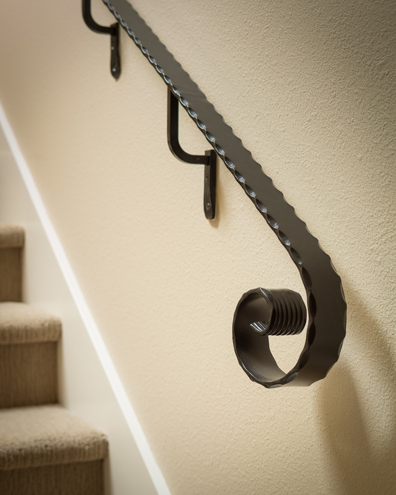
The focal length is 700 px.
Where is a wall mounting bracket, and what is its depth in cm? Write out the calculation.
Position in the image: (193, 158)
Edge pixels: (168, 88), (214, 217)
Apparent size = sqrt((214 - 168)^2 + (217 - 88)^2) = 137 px
Real size: about 16.5 cm
Depth = focal length * real size / apparent size = 700 * 16.5 / 137 = 84.3 cm
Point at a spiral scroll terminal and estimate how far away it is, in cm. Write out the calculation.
Position in the image: (263, 324)
Edge pixels: (251, 379), (277, 289)
Apparent size = sqrt((277 - 251)^2 + (379 - 289)^2) = 94 px
Real size: about 8.6 cm
Depth = focal length * real size / apparent size = 700 * 8.6 / 94 = 64.0 cm
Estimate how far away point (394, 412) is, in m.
0.634
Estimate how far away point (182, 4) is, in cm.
91.1
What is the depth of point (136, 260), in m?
1.044
